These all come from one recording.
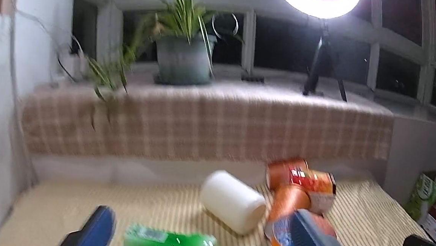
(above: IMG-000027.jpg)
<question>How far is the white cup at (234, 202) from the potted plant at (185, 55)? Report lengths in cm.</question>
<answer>approx. 33.4 centimeters</answer>
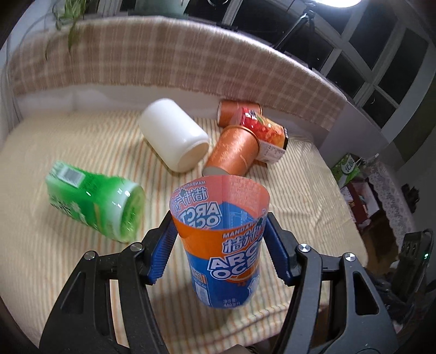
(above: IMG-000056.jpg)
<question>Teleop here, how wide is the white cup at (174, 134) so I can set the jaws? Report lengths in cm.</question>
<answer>approx. 6.9 centimeters</answer>
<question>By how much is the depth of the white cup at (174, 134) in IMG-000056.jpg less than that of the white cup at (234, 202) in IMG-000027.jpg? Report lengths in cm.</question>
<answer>14.1 centimeters</answer>
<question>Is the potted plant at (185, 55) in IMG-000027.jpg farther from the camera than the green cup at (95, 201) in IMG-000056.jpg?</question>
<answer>yes</answer>
